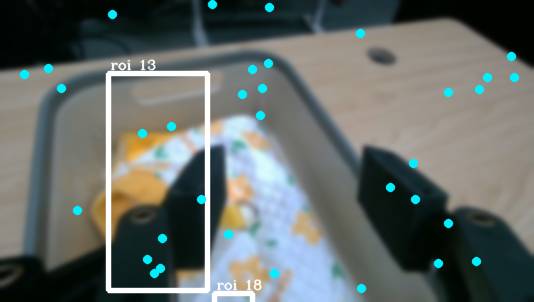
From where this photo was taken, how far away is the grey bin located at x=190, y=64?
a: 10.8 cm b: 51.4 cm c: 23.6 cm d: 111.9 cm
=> c
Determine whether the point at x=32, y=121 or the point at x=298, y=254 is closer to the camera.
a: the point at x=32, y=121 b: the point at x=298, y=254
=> b
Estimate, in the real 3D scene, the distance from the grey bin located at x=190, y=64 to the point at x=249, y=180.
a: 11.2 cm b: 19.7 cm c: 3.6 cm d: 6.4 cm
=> a
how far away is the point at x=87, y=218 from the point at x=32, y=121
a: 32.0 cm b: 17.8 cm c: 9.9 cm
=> b
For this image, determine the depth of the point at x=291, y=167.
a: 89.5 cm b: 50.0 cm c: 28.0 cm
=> c
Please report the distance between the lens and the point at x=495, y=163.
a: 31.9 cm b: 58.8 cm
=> a
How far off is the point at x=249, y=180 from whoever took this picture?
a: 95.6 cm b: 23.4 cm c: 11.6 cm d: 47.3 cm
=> b
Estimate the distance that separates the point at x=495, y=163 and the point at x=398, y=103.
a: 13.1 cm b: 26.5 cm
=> a
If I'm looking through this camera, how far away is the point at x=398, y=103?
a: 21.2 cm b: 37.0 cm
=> b
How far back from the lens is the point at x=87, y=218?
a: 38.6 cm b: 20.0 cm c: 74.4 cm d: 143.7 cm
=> b
